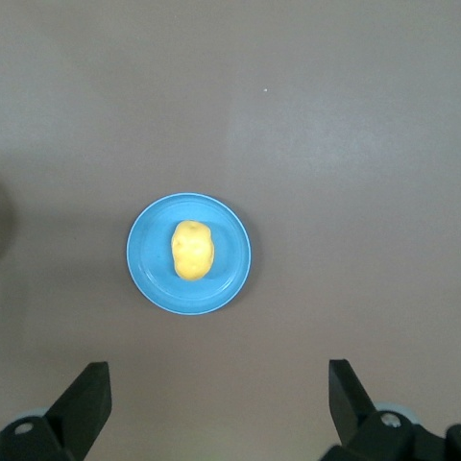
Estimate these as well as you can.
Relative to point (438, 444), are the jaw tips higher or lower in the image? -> higher
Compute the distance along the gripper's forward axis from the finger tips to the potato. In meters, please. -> 0.392 meters
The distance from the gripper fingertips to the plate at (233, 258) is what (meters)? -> 0.437 meters
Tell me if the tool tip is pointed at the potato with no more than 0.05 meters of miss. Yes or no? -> no
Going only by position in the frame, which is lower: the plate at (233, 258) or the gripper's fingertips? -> the gripper's fingertips
